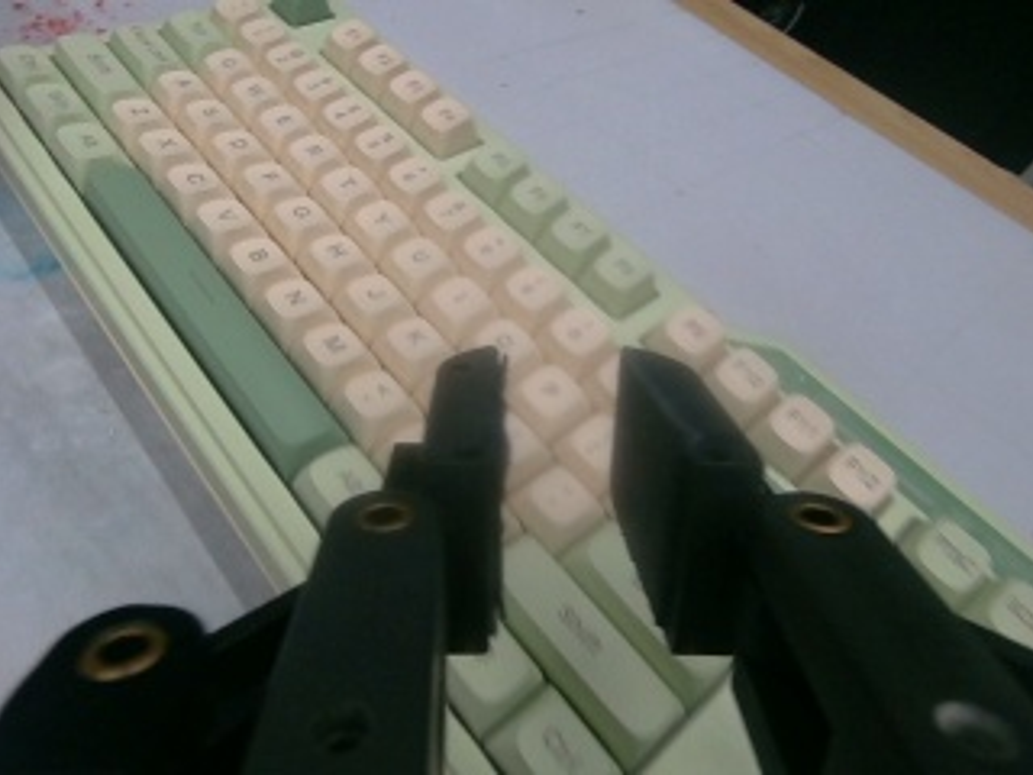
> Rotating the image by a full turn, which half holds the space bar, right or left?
left
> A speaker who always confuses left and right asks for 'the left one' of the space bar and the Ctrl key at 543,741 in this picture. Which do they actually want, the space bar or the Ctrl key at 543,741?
the Ctrl key
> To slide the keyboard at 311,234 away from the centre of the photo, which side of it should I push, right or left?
right
